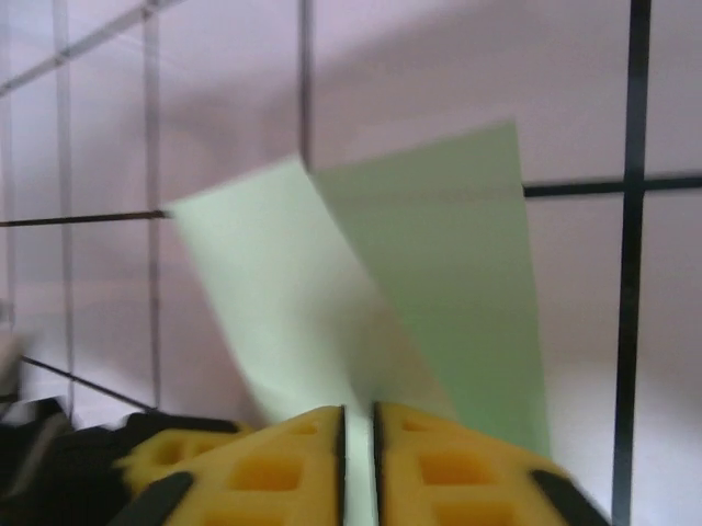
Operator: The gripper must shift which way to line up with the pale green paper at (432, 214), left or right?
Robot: Looks like right.
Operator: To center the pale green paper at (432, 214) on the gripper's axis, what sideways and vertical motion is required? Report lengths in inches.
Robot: It's 0.9 inches to the right and 1.2 inches up.
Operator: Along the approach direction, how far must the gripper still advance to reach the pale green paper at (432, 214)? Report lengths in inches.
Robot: It's 2.1 inches.
